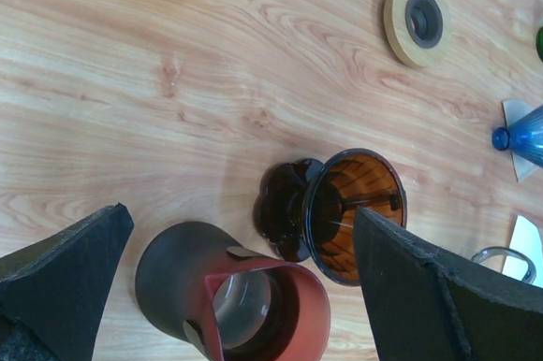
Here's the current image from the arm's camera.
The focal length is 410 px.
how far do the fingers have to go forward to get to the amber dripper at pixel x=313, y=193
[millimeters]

87 mm

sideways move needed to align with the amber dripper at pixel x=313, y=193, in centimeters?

right: 5.4 cm

